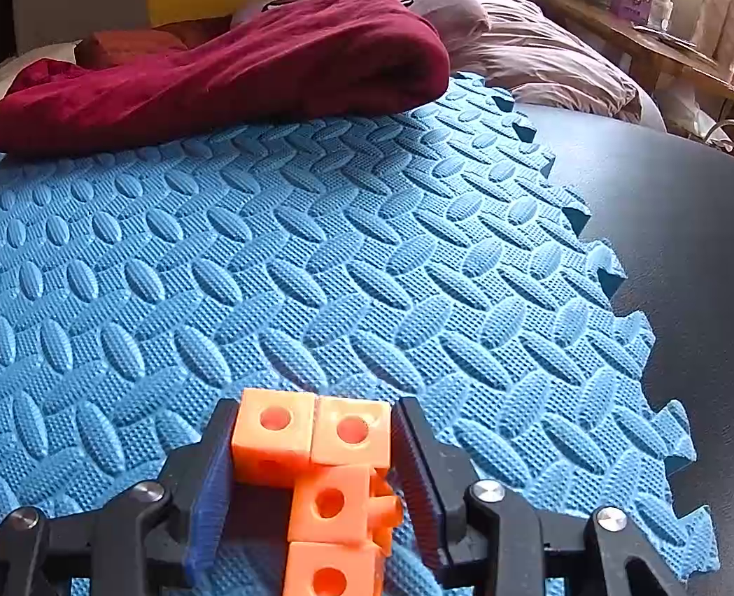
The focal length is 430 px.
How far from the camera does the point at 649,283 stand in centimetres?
18.5

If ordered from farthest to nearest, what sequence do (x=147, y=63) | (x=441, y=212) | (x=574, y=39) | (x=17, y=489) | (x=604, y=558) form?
1. (x=574, y=39)
2. (x=147, y=63)
3. (x=441, y=212)
4. (x=17, y=489)
5. (x=604, y=558)

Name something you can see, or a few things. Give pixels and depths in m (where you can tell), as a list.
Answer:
- black table (732, 242)
- blue foam mat (200, 263): 0.167 m
- maroon cloth (228, 74): 0.211 m

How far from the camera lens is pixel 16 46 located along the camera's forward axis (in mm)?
621

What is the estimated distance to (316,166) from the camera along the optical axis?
8.49 inches

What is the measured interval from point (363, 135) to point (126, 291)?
159mm

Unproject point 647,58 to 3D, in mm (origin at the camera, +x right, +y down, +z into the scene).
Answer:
(540, -436, 582)

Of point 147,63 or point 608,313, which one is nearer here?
point 608,313

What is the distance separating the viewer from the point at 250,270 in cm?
16.6

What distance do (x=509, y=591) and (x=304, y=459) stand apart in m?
0.06

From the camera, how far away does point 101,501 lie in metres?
0.10

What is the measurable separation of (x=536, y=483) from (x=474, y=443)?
0.98 inches

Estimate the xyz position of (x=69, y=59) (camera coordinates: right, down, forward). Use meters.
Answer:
(-0.493, -0.414, 0.518)

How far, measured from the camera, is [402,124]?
0.26 m

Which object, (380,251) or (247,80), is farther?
(247,80)

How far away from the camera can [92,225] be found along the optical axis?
179 mm

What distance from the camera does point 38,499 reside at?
96 mm

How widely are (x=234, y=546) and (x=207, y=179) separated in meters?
0.17
